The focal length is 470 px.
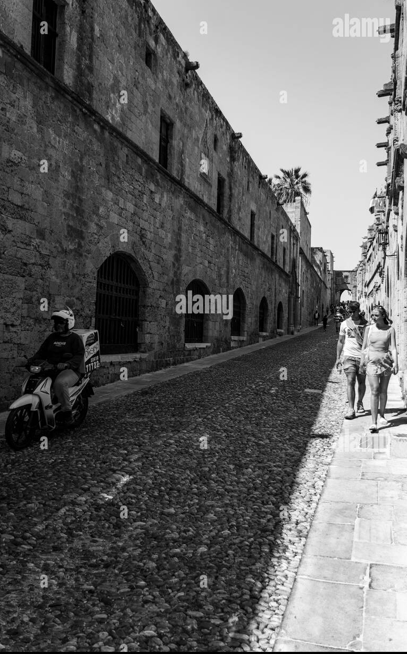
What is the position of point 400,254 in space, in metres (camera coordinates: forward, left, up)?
(9.18, -3.84, 1.42)

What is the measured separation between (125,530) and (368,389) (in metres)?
7.57

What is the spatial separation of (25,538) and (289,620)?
170cm

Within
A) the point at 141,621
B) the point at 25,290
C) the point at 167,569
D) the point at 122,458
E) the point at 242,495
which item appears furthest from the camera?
the point at 25,290

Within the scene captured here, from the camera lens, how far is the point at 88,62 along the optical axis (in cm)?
858

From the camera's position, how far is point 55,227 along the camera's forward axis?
24.9 ft

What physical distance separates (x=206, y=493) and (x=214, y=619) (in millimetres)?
1585

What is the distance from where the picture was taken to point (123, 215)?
9.70 m

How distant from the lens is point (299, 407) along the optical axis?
7.37 meters

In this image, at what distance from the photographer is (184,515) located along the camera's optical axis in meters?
3.42

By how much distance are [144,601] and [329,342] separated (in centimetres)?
2081

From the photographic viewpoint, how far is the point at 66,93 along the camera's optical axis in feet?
25.3

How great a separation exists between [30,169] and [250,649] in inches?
267

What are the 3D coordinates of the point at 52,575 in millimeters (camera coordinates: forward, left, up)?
(2597, 833, -1375)

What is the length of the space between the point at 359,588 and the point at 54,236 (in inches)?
261

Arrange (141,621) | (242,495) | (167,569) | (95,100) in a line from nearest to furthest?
(141,621)
(167,569)
(242,495)
(95,100)

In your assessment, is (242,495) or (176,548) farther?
(242,495)

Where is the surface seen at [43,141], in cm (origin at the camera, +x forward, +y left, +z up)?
(725, 246, 286)

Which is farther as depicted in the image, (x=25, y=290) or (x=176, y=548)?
(x=25, y=290)

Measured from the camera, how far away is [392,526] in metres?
3.30

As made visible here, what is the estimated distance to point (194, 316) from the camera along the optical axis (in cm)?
1436

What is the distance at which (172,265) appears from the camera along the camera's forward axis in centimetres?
1229

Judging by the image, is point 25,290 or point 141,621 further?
point 25,290
